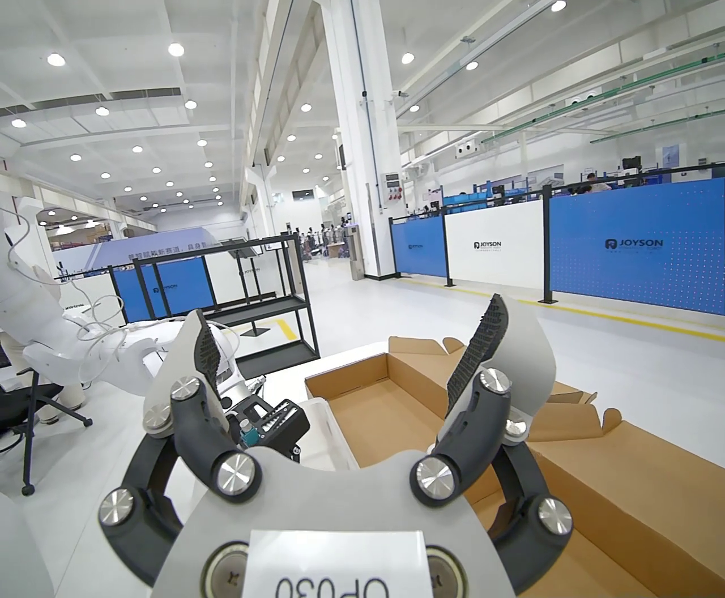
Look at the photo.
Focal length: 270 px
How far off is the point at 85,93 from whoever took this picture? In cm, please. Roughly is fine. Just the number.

328

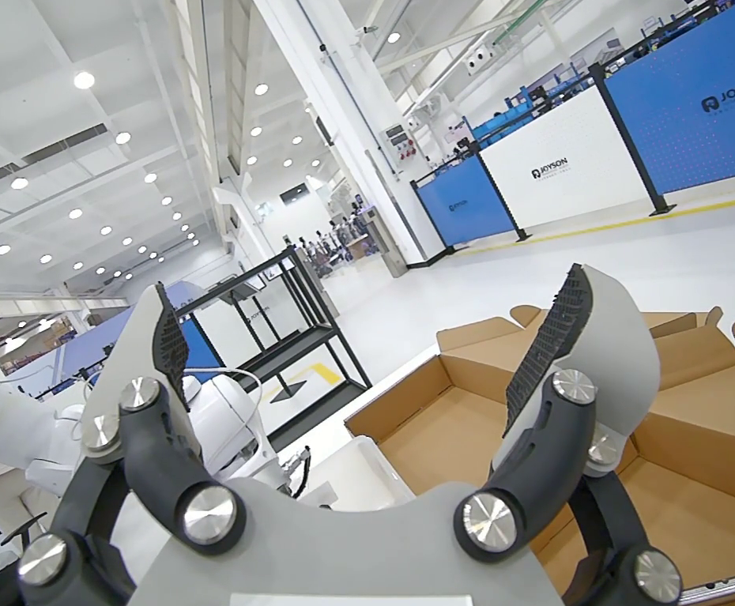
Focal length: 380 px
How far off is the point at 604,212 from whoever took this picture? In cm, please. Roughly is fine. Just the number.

283

